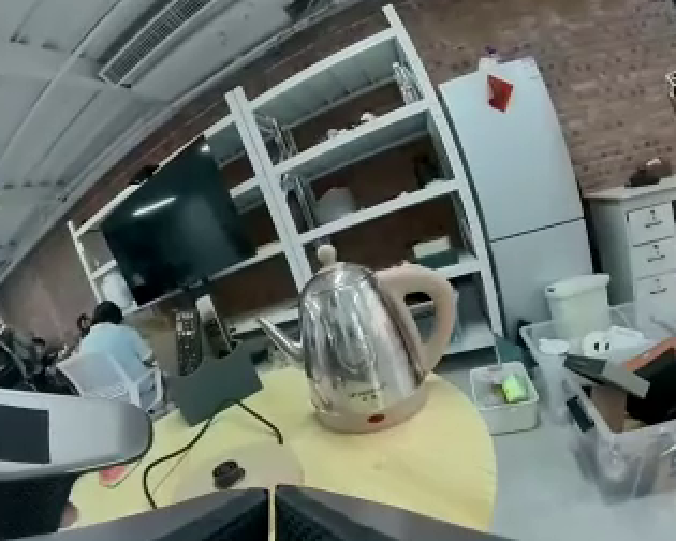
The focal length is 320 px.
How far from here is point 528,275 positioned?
5.469 feet

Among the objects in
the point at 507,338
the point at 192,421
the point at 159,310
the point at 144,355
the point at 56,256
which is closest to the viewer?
the point at 192,421

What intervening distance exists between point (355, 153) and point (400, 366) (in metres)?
2.008

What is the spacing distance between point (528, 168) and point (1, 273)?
724.5cm

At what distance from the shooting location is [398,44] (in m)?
1.639

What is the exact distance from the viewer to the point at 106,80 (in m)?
1.890

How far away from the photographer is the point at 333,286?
38.9 centimetres

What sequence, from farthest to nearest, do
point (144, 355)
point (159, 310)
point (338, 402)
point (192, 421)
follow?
point (159, 310) > point (144, 355) > point (192, 421) > point (338, 402)

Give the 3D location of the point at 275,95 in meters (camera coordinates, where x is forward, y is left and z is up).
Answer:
(1.799, 0.326, 1.021)

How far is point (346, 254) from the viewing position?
2486 mm

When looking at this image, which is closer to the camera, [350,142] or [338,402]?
[338,402]

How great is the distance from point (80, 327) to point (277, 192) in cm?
225.0

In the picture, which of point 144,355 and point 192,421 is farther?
point 144,355

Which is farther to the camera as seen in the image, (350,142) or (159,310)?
(159,310)

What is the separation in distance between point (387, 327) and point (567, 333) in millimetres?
1504

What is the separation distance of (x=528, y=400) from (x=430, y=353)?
1.175 m

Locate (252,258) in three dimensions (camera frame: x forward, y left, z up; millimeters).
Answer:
(1796, 478, 74)

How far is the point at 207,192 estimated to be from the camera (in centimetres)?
166.7

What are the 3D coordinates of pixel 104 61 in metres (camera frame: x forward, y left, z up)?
(1.929, 1.664, 1.688)

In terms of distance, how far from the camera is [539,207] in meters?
1.604

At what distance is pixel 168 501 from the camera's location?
0.294 metres

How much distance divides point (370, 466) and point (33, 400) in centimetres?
31.0

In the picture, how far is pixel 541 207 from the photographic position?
1601 mm
